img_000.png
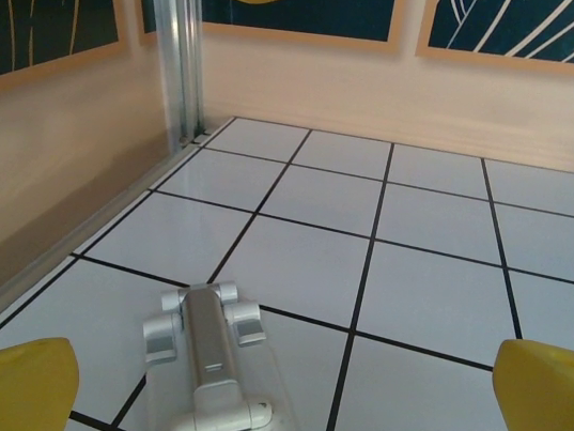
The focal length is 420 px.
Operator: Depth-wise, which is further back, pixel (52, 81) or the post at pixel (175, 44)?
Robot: The farther one is the post at pixel (175, 44).
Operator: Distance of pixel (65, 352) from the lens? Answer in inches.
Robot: Looks like 3.5 inches.
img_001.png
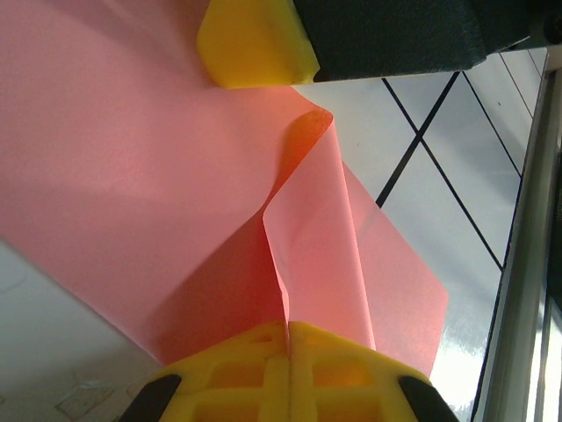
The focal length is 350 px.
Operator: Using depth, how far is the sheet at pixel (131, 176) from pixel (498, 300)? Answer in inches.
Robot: approx 8.0 inches
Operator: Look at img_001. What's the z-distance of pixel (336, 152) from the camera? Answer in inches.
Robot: About 5.3 inches from the camera.
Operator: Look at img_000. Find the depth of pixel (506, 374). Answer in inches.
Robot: About 3.6 inches from the camera.
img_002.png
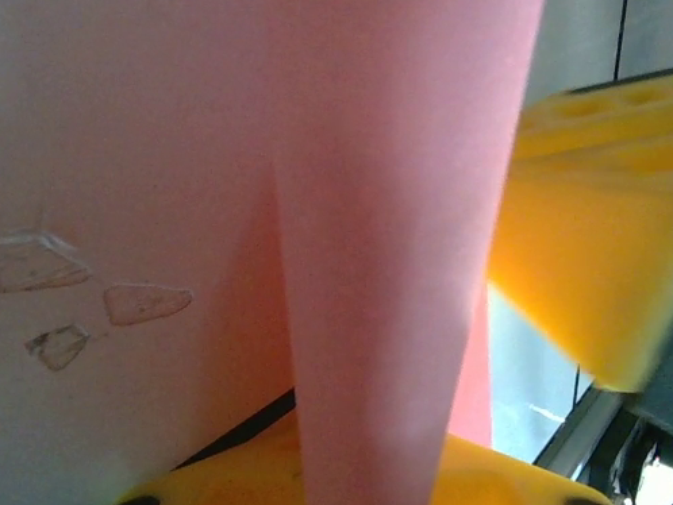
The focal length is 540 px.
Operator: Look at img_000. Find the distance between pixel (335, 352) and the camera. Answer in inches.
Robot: Pixel (335, 352) sits about 9.8 inches away.
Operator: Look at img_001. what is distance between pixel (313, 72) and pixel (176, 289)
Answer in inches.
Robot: About 2.4 inches, straight-line.
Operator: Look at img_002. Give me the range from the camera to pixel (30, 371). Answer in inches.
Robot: Pixel (30, 371) sits about 2.2 inches away.
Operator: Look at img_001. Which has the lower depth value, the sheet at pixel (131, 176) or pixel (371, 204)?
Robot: The sheet at pixel (131, 176) is in front.
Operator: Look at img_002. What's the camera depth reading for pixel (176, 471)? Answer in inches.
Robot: The depth is 2.8 inches.
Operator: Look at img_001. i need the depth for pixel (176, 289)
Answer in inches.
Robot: It's 3.4 inches away.
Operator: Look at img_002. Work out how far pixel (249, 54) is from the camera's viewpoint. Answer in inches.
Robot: Somewhere near 2.6 inches.
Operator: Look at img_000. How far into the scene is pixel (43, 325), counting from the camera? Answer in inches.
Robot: Its depth is about 10.0 inches.
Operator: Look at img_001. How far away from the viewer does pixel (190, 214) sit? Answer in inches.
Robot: Close to 3.7 inches.
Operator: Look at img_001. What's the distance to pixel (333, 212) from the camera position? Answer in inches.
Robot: 4.8 inches, roughly.
